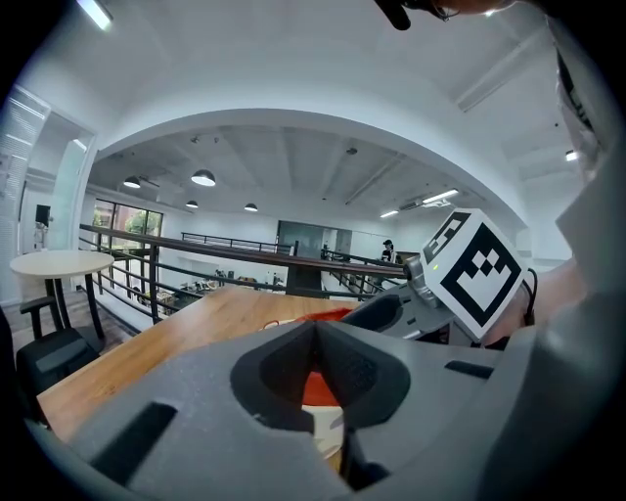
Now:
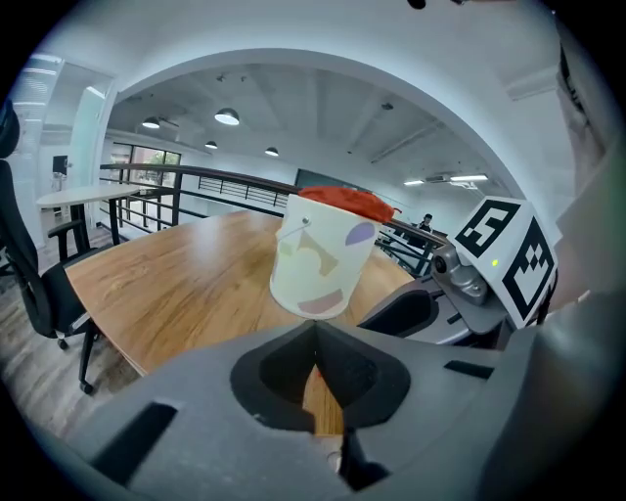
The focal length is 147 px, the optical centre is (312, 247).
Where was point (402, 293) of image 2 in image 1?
moved
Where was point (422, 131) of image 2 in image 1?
[386, 166]
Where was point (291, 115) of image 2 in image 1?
[266, 172]
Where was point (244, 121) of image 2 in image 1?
[221, 180]
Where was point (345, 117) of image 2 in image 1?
[315, 167]
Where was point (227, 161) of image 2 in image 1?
[209, 220]
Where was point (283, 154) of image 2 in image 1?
[262, 208]
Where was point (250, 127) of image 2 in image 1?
[228, 185]
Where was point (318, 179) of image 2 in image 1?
[299, 227]
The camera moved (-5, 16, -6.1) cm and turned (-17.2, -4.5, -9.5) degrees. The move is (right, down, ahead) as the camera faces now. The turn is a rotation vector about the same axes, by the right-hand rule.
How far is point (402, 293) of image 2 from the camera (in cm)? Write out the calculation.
Match in image 1: it moved, so can't triangulate
Estimated depth ≈ 15.6 cm
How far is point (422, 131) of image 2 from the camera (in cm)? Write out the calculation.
Match in image 1: (386, 166)
Lens distortion: too large to triangulate
Estimated depth ≈ 254.4 cm
